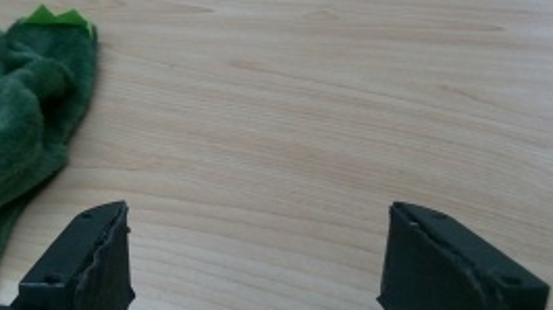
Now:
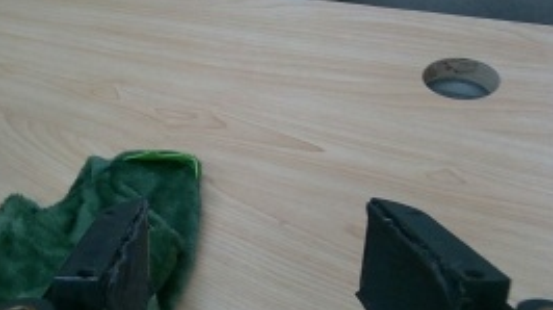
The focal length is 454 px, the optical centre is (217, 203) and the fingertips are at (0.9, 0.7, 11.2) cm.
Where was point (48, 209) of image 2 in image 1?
out of view
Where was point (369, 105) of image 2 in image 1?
out of view
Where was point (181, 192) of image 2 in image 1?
[75, 45]
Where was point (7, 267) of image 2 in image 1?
out of view
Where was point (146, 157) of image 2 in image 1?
[41, 19]
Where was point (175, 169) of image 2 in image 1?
[69, 28]
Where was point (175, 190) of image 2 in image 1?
[69, 44]
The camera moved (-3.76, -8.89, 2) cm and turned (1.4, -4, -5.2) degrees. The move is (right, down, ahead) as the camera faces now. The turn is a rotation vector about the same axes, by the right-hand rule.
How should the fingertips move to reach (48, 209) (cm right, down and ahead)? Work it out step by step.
Same point in image 1: out of view, so can't triangulate
Estimated depth ≈ 27.7 cm
Right of the camera = (x - centre x) × depth / focal length = (48 - 217) × 27.7 / 454 = -10.3 cm
Down from the camera = (y - centre y) × depth / focal length = (209 - 203) × 27.7 / 454 = 0.4 cm
From the fingertips = (right, down, depth) - fingertips = (-10.3, 0.4, 27.7) - (0.9, 0.7, 11.2) = (-11.2, -0.3, 16.5) cm
Would closing now pinch that exact spot? no
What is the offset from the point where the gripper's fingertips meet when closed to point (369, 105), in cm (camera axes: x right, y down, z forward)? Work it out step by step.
Same point in image 1: out of view, so can't triangulate
Estimated depth ≈ 31.3 cm
Right of the camera = (x - centre x) × depth / focal length = (369 - 217) × 31.3 / 454 = 10.5 cm
Down from the camera = (y - centre y) × depth / focal length = (105 - 203) × 31.3 / 454 = -6.8 cm
From the fingertips = (right, down, depth) - fingertips = (10.5, -6.8, 31.3) - (0.9, 0.7, 11.2) = (9.6, -7.5, 20.1) cm
Would closing now pinch that exact spot? no
